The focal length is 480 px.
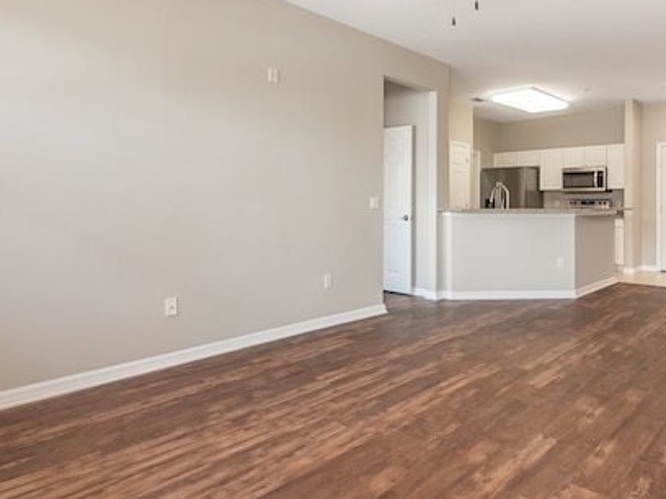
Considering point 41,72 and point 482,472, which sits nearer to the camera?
point 482,472

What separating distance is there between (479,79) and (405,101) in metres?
1.17

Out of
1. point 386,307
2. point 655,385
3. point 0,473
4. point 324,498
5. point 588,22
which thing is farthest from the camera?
point 386,307

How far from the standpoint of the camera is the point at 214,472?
6.99ft

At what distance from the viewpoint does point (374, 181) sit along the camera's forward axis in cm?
466

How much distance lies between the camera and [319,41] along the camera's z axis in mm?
4122

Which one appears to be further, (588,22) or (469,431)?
(588,22)

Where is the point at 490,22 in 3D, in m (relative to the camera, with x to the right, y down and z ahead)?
(1.40, -2.02, 4.01)

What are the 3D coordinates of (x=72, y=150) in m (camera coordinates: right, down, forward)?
(-1.47, -0.59, 3.02)

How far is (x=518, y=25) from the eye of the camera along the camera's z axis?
159 inches

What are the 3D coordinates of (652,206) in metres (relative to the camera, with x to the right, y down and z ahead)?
(5.06, -0.68, 6.97)

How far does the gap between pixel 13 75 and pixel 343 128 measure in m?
2.37

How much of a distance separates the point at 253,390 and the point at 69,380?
105 cm

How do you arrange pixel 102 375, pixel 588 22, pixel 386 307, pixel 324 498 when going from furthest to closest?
pixel 386 307, pixel 588 22, pixel 102 375, pixel 324 498

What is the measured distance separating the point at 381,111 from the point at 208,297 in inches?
93.7

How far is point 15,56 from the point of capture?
282 cm

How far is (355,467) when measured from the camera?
6.80 feet

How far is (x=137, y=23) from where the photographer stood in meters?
3.20

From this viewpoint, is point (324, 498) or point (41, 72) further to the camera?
point (41, 72)

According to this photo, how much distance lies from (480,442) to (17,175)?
2.77 m

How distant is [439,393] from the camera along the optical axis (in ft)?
9.04

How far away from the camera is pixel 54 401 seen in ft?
9.74

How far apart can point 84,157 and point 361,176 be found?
228cm
